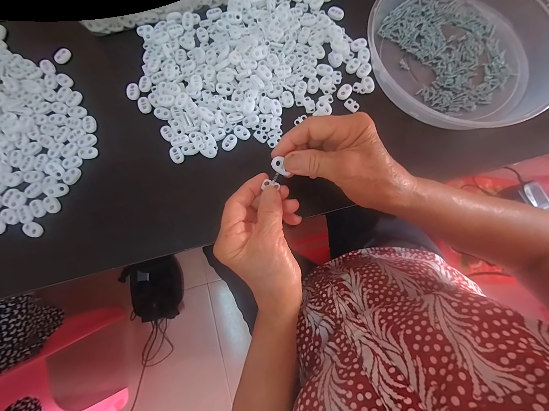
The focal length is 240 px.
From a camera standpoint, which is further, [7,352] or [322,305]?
[7,352]

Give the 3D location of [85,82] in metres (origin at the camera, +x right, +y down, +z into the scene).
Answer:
(-0.260, -0.169, 0.322)

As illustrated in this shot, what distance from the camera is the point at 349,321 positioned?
0.266 meters

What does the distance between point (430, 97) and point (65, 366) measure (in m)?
1.180

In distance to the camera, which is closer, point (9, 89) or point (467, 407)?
point (467, 407)

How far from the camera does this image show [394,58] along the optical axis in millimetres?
321

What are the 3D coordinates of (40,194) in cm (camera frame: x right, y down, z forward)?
(-28.4, -1.3, 28.5)

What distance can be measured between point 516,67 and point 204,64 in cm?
41.4

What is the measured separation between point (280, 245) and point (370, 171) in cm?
9.7

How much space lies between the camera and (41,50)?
1.069ft

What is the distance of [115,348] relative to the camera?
3.128 ft

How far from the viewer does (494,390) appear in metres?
0.155

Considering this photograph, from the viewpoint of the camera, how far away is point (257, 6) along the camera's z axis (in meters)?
0.333

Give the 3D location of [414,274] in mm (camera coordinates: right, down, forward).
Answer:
(179, 88, 301)

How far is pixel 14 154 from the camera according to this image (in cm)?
29.5

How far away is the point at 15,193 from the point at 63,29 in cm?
23.7

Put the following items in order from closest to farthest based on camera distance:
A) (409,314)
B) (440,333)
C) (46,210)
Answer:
(440,333)
(409,314)
(46,210)

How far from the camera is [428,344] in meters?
0.193

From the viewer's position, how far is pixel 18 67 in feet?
1.047

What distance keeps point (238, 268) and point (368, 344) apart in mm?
149

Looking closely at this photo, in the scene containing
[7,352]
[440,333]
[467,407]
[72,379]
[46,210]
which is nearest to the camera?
[467,407]

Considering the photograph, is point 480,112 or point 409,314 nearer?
point 409,314

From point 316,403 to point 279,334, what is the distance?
0.222 feet
